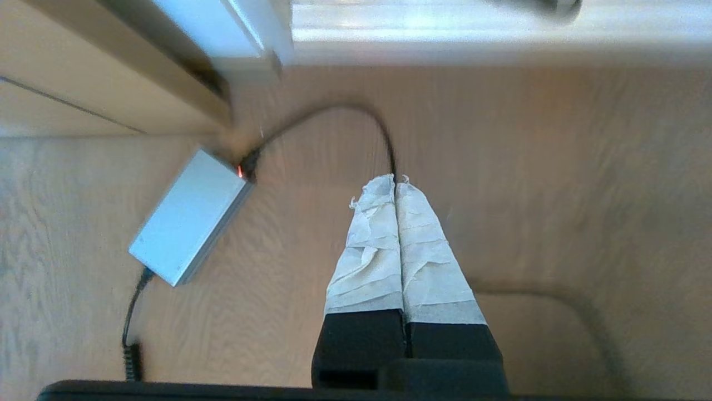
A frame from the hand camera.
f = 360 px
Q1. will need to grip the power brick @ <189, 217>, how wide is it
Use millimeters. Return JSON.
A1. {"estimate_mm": 110}

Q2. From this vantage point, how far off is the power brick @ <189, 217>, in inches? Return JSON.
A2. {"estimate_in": 23.3}

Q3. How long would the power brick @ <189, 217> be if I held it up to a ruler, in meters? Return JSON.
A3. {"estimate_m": 0.216}

